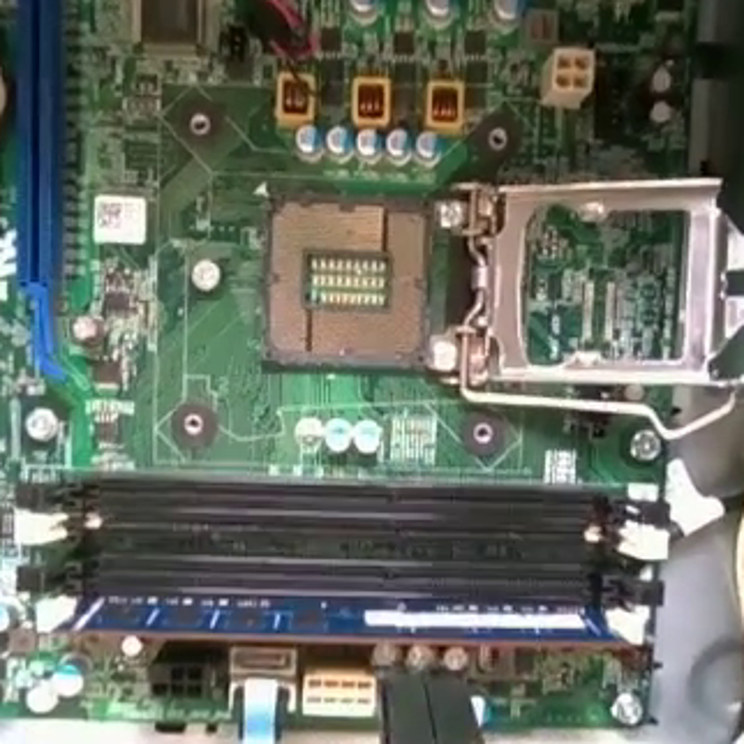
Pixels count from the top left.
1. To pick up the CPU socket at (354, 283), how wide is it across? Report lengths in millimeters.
39 millimeters.
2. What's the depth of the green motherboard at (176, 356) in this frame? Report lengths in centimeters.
23.4 centimeters.
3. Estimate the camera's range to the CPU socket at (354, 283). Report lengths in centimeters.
23.3 centimeters.
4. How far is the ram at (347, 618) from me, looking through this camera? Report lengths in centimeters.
22.4 centimeters.
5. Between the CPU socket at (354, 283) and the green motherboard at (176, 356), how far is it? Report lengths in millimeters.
49 millimeters.
